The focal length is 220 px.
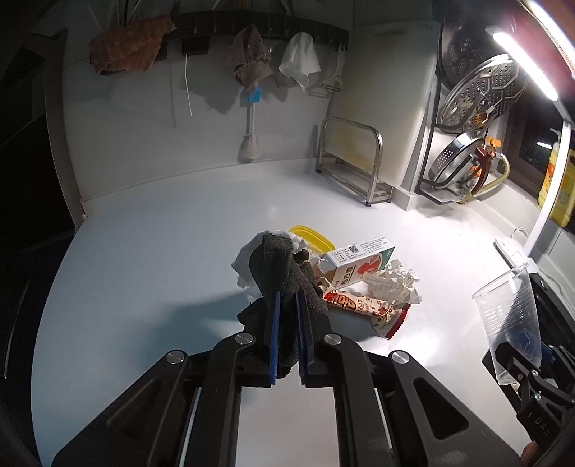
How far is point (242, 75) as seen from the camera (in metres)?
0.331

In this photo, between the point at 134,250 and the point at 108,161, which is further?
the point at 108,161

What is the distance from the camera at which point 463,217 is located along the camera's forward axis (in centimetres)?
46.5

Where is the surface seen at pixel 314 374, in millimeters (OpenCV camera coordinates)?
(9, 44, 62)

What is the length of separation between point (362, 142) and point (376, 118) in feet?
0.211

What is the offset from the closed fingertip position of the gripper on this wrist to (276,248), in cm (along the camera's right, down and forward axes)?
(-0.6, -3.0, 0.2)

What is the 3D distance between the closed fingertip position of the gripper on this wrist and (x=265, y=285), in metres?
0.017

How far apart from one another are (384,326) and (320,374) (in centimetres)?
18.4

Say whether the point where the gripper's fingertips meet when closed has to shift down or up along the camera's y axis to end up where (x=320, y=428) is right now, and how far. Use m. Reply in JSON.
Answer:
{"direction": "down", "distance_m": 0.127}

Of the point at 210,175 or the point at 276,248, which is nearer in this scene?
the point at 276,248

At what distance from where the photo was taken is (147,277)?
0.263m

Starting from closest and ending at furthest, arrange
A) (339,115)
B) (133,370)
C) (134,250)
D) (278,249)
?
(278,249), (133,370), (134,250), (339,115)

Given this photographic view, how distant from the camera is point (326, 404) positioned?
156 mm

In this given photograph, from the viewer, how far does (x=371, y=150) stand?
1.330 feet

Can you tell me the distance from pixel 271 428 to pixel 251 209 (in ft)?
1.197

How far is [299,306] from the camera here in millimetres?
100

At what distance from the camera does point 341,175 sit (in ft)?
1.756

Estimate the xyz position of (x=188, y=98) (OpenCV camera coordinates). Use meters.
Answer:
(-0.218, -0.312, 0.376)

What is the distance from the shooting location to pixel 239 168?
0.520 metres

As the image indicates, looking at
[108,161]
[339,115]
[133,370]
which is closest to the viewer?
[133,370]

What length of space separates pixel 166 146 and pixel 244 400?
19.82 inches

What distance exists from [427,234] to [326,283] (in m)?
0.294

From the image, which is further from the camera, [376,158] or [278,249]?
[376,158]

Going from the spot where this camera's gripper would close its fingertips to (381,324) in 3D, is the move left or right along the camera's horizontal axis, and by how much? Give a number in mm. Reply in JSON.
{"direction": "right", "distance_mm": 102}

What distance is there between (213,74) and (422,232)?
56.2 centimetres

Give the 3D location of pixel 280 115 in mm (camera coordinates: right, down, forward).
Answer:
(-17, -312, 488)

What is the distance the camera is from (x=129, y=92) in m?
0.300
